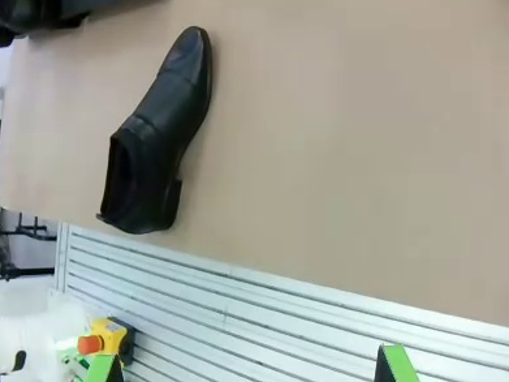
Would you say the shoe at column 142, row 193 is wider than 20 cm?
nope
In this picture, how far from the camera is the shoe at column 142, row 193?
0.551 m
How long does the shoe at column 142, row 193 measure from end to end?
0.272 m
